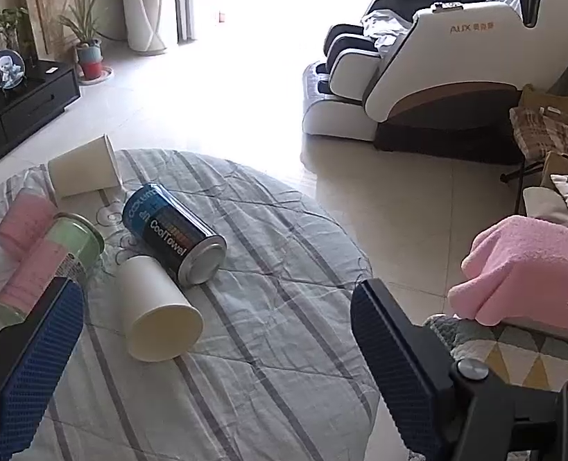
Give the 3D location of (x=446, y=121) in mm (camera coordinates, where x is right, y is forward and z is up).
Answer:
(734, 1755, 454)

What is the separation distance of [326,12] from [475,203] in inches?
72.99

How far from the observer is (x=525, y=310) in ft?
2.500

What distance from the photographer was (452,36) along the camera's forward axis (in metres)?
1.435

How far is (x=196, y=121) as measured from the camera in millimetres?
1987

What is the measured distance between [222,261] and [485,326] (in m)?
0.630

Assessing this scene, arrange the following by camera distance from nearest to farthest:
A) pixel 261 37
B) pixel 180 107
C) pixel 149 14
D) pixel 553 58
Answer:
pixel 553 58
pixel 180 107
pixel 149 14
pixel 261 37

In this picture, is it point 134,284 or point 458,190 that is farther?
point 458,190

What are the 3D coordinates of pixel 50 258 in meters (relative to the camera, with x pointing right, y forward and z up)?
(-0.224, 0.372, -0.032)

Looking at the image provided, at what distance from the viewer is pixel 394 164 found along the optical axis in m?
1.858

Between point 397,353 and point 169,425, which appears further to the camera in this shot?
point 169,425

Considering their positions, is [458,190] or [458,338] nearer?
[458,338]

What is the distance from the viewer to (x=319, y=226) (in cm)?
52.0

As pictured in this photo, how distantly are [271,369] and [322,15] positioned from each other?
9.689ft

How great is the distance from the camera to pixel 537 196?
117.1 cm

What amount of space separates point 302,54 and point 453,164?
1.343 m

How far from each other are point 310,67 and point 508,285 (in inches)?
67.24

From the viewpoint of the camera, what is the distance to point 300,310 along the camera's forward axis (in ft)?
1.417

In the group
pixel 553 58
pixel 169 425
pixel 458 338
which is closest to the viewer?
pixel 169 425

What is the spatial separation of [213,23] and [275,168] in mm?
1837

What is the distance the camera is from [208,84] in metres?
2.274

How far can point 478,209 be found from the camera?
168.3cm

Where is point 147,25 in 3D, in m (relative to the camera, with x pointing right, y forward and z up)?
(-0.869, 2.459, 1.331)
